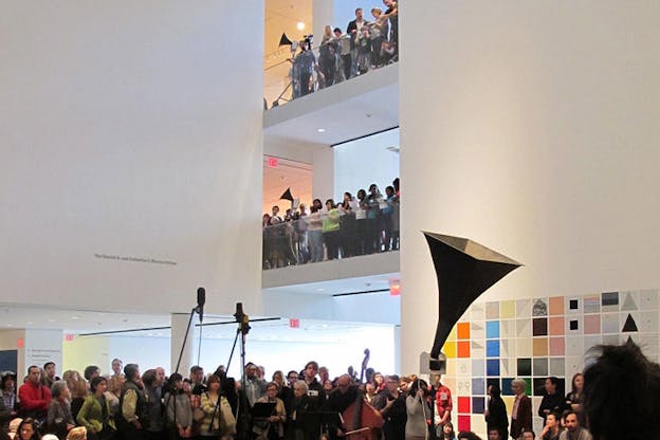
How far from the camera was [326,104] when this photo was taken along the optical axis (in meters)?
17.1

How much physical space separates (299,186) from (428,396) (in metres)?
15.0

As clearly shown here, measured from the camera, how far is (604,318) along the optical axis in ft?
28.2

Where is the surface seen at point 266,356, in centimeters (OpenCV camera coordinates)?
(-199, 426, 2975)

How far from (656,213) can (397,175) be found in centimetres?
1216

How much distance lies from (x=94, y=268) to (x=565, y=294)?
9348mm

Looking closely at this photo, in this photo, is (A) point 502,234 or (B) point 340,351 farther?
(B) point 340,351

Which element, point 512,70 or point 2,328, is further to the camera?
point 2,328

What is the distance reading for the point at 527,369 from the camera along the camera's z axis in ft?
30.3

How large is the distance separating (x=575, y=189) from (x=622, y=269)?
0.89 metres

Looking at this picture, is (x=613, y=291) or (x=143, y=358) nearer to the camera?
(x=613, y=291)

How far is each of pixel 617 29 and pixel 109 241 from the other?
32.9ft

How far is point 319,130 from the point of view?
18.8 m

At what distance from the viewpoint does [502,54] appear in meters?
9.77

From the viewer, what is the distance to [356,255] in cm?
1597

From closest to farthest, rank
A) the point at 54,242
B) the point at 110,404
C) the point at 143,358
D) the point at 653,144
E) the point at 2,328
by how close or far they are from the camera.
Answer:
the point at 653,144 < the point at 110,404 < the point at 54,242 < the point at 2,328 < the point at 143,358

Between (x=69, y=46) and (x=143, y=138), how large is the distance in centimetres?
197

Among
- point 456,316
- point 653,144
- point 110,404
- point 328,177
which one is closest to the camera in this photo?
point 456,316

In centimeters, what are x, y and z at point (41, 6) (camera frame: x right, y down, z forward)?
(-474, -350, 1573)

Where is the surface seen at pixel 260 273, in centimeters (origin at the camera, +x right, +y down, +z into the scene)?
(-131, 101, 1812)

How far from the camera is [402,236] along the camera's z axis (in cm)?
1064

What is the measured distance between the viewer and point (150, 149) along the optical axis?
55.0 ft

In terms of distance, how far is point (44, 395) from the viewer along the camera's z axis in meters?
11.6
